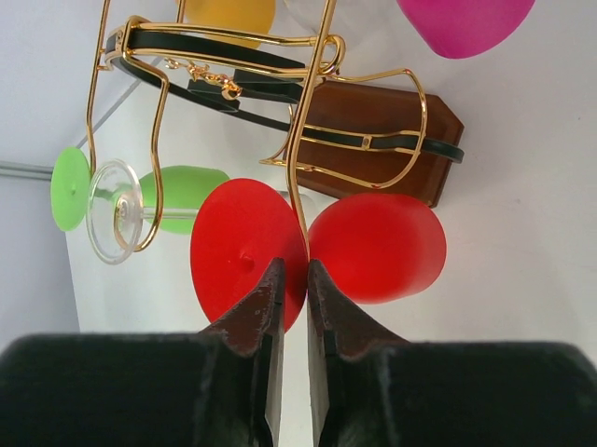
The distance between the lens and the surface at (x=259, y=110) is 540mm.
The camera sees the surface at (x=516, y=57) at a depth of 352mm.
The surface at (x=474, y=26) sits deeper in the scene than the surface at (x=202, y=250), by 63mm.
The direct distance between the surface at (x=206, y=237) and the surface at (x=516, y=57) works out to 353mm.
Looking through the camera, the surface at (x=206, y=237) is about 180mm away.
